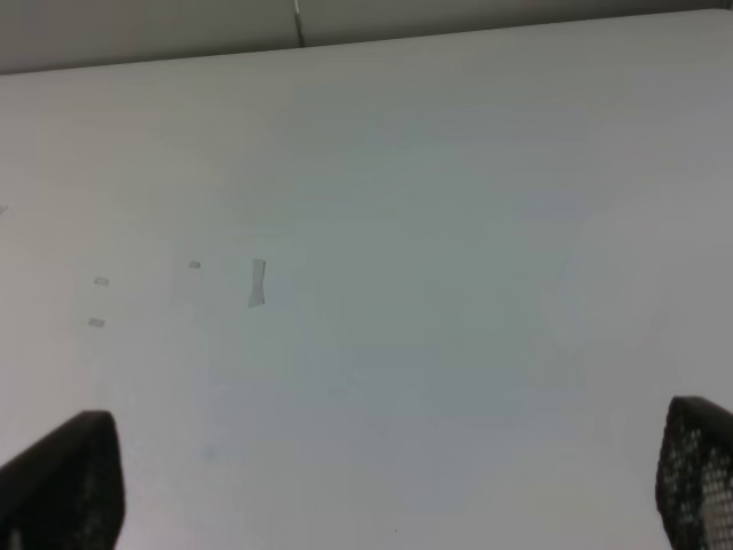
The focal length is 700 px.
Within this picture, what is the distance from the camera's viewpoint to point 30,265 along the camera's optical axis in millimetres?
515

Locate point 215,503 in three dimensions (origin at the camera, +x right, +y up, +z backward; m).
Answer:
(-0.085, -0.126, -0.388)

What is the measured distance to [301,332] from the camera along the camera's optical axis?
455 mm

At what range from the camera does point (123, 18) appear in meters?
0.69

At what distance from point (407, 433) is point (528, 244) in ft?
0.54

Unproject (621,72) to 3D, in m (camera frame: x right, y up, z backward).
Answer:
(0.214, 0.172, -0.598)

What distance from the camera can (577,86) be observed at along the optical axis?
0.59m

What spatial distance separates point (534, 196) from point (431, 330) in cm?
14.1

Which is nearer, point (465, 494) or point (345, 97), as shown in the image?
point (465, 494)

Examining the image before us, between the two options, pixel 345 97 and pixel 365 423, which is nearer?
pixel 365 423

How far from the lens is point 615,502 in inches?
14.56

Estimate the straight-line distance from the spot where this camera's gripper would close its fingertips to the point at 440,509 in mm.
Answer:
274

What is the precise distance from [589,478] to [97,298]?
0.34 m

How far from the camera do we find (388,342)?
445 millimetres

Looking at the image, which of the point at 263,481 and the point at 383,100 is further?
the point at 383,100

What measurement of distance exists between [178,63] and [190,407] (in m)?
0.37

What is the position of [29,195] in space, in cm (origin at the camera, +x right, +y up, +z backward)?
(-27.1, 6.4, -56.3)

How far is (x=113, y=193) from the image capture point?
21.90 inches

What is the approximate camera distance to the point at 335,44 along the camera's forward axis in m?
0.71

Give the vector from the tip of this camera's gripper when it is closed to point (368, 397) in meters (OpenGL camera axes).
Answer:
(-0.003, -0.044, -0.301)

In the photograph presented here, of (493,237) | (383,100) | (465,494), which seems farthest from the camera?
(383,100)

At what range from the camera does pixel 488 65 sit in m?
0.62

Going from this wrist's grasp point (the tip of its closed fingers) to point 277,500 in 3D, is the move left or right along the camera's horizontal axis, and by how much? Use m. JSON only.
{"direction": "left", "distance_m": 0.053}

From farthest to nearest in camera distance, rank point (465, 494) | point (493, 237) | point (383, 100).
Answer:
point (383, 100)
point (493, 237)
point (465, 494)

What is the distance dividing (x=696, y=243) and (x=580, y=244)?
0.08 m

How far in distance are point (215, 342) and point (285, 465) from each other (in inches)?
4.01

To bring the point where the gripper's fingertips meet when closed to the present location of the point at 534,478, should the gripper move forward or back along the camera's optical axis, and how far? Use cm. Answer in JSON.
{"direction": "forward", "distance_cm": 26.1}
